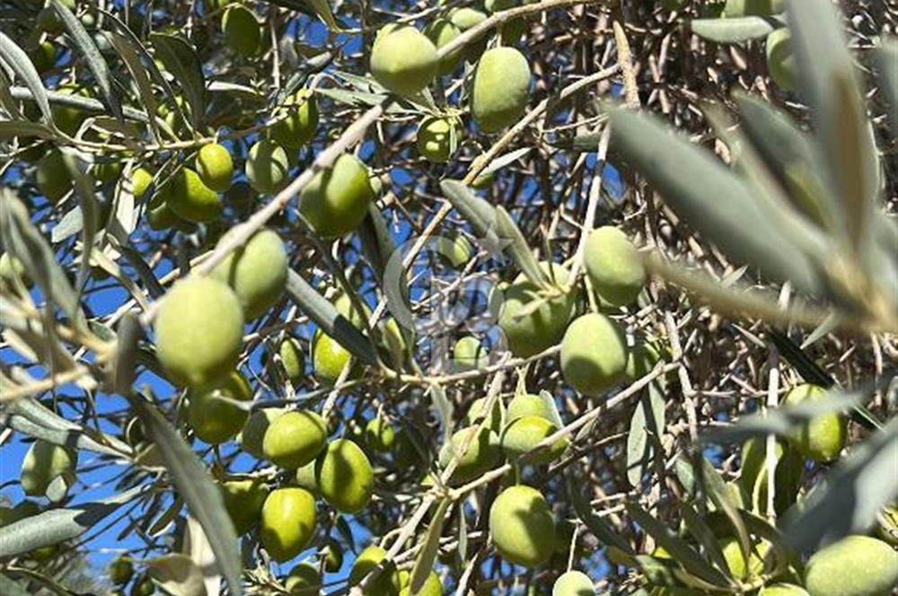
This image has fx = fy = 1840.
Q1. How far should the jaws open to grab the unripe green olive located at x=199, y=332? Use centimetres. Round it. Just the number.
A1. 2

Q2. Which one is deeper in the image, the olive leaf located at x=330, y=319 or the unripe green olive located at x=199, y=332?
A2. olive leaf

